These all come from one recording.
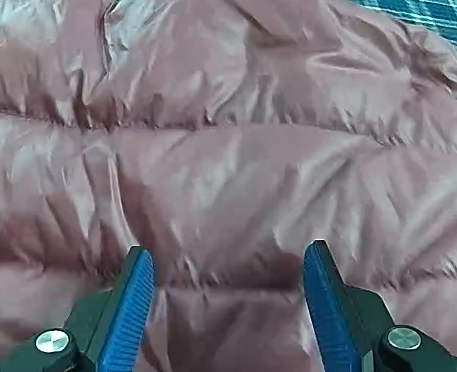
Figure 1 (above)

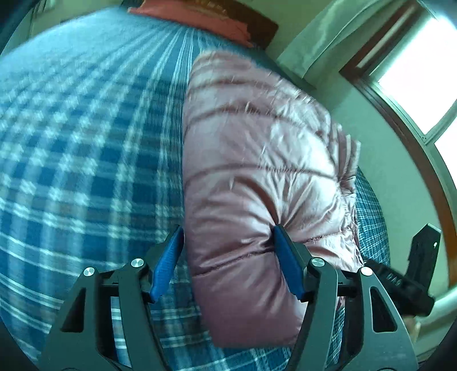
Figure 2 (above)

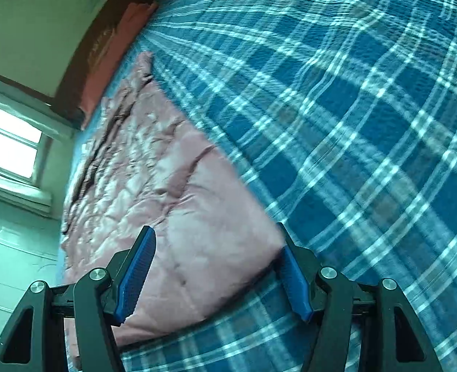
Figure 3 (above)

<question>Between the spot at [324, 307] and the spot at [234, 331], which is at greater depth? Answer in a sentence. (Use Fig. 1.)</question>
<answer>The spot at [234, 331] is more distant.</answer>
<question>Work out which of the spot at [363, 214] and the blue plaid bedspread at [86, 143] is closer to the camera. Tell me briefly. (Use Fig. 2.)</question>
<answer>The blue plaid bedspread at [86, 143], I think.</answer>
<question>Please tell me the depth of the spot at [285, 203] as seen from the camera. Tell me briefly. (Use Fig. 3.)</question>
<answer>0.125 metres.</answer>
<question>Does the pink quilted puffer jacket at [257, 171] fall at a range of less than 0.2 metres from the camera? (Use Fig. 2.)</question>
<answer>Yep</answer>
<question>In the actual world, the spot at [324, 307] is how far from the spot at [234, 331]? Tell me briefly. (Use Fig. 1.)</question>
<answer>0.053 metres</answer>
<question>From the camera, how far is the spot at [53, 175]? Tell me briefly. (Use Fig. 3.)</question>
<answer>Estimated at 1.904 metres.</answer>
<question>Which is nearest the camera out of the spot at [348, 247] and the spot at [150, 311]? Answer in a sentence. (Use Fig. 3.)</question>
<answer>The spot at [348, 247] is nearer the lens.</answer>
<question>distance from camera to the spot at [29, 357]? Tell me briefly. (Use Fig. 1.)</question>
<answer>Roughly 0.071 metres.</answer>
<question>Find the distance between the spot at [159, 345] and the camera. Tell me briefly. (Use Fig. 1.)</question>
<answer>Somewhere near 0.139 metres.</answer>
